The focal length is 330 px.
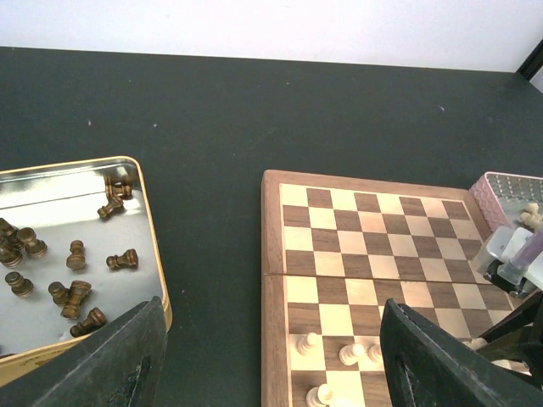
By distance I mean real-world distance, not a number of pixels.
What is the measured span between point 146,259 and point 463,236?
14.44 inches

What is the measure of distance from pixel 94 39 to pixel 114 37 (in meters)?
0.03

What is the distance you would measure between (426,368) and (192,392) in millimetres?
262

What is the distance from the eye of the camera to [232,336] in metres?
0.31

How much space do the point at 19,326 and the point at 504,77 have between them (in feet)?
3.18

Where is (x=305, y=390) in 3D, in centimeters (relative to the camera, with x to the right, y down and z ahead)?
(2.6, 15.1, 27.1)

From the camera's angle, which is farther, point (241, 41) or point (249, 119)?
point (241, 41)

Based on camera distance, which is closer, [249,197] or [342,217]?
[342,217]

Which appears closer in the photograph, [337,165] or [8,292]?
[8,292]

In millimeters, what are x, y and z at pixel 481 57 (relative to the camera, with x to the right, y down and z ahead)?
(483, -344, 762)

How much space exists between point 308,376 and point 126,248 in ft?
0.71

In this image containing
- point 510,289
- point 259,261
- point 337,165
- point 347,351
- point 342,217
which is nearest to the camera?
point 510,289

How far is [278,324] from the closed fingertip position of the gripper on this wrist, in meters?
0.22

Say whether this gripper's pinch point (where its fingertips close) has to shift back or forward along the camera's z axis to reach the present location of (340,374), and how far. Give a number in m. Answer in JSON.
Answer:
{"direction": "forward", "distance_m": 0.187}

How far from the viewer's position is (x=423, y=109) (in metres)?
0.61

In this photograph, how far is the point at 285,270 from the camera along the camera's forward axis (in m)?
0.33

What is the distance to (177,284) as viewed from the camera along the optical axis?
1.090 feet

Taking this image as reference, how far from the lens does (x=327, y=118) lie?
54.2 cm

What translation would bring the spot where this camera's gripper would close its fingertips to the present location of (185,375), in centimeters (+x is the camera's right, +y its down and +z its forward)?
(-7.6, 11.3, 18.9)

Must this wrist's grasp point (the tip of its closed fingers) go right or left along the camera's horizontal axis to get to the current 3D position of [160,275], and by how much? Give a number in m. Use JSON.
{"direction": "left", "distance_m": 0.094}

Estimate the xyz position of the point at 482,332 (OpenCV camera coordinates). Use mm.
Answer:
(208, 127, 328)

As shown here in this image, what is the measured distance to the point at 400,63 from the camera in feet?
2.39

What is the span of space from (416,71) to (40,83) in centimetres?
68.6

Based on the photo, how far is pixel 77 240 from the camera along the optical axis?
1.080ft

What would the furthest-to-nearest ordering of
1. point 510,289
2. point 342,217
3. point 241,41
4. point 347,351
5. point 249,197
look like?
point 241,41 → point 249,197 → point 342,217 → point 347,351 → point 510,289

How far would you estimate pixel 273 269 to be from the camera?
0.33 meters

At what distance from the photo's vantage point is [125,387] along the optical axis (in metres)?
0.08
